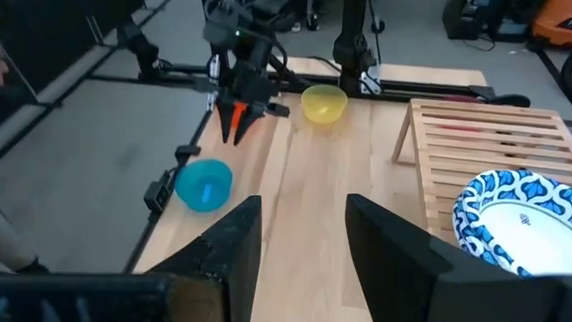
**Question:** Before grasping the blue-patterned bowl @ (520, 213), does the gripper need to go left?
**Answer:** No

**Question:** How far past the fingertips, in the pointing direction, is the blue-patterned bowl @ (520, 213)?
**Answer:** 262 mm

